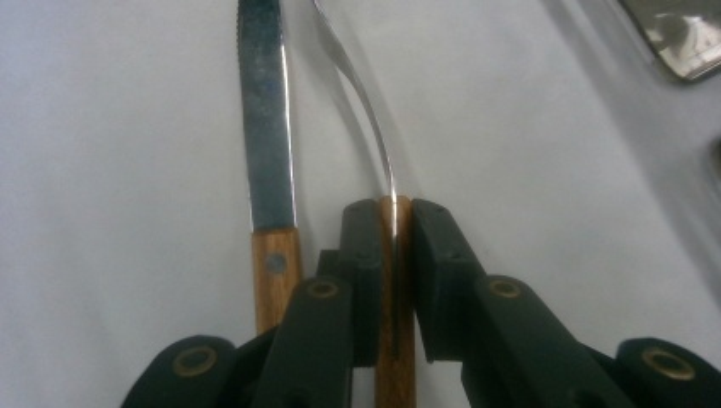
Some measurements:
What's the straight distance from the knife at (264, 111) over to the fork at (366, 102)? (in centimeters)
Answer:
Around 3.3 cm, point to point.
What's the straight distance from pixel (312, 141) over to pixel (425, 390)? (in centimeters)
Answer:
Around 8.3 cm, point to point.
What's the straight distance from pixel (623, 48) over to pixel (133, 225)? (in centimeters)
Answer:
Around 17.7 cm, point to point.
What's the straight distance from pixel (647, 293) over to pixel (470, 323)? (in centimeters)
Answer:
Around 8.9 cm, point to point.
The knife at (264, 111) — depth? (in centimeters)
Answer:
About 11.8 cm.
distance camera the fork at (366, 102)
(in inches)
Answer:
Around 4.9 in.
